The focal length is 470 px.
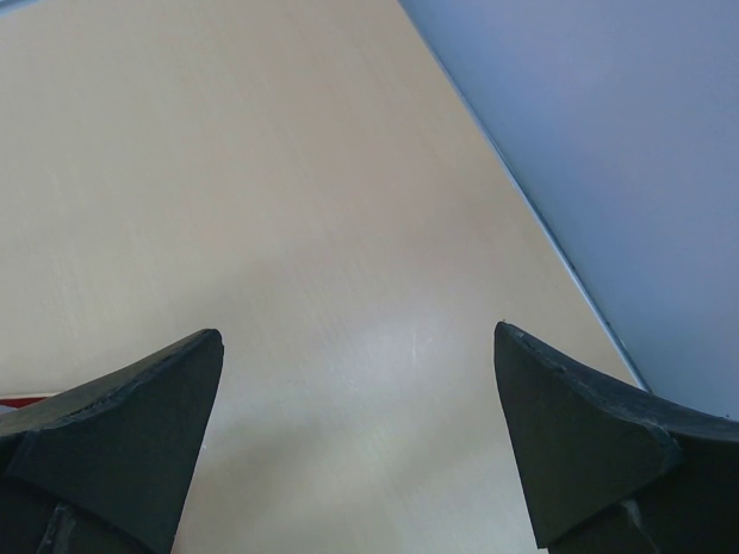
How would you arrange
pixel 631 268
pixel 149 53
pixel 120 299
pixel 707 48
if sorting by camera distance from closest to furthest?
pixel 707 48, pixel 631 268, pixel 120 299, pixel 149 53

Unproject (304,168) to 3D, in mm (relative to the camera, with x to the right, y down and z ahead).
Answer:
(-53, -88, 383)

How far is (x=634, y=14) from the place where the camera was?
238mm

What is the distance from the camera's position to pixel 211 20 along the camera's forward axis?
434 mm

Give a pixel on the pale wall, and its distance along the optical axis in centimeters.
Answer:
[609,131], 28.9 centimeters

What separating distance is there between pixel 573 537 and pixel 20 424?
0.332 ft

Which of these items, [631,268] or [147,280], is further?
[147,280]

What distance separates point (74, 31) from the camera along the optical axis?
0.429m

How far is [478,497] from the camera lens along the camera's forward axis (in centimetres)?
30.6

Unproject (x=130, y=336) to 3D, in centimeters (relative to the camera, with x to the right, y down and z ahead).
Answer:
(-17.2, 4.3, 33.9)

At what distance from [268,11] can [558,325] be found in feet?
1.243

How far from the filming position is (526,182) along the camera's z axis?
1.300ft

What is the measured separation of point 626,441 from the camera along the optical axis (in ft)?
0.233

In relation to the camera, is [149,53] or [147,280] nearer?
[147,280]

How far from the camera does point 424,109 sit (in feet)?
1.316

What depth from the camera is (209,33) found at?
0.428m

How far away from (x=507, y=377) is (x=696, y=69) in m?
0.194

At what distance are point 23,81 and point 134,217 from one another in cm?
17.7
